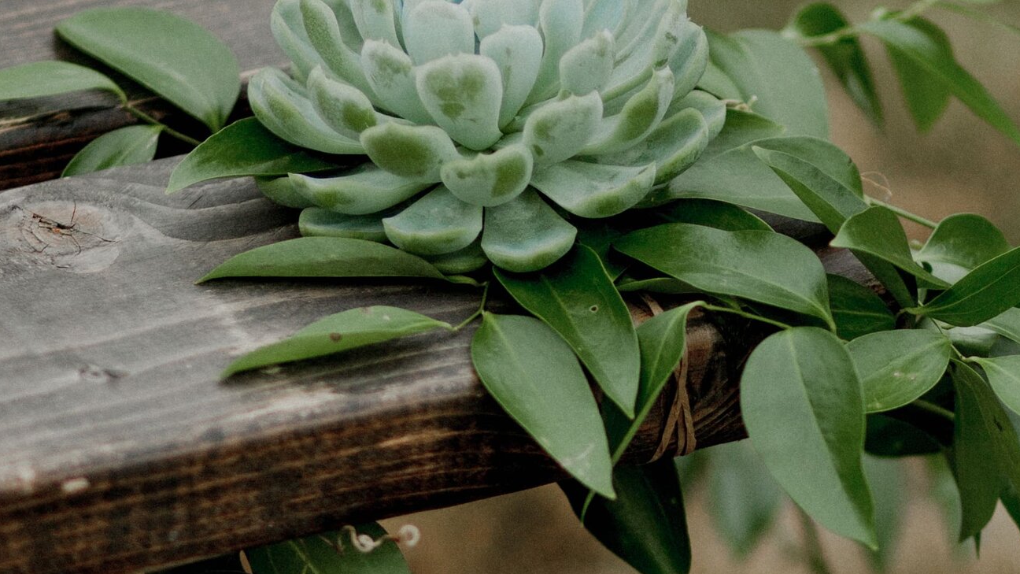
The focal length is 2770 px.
Taking depth into account, the green leaf at (323, 261) and the succulent rosette at (483, 84) are sixty millimetres apart.
The scene depth at the green leaf at (323, 261) is six hundred eighty-five millimetres.
The depth of the spot at (341, 44) is six hundred ninety millimetres.
The 3D distance between the spot at (372, 229) and the spot at (341, 44) comes to forty-eight millimetres.
Seen from the camera, the succulent rosette lies at a depth of six hundred seventy-four millimetres.
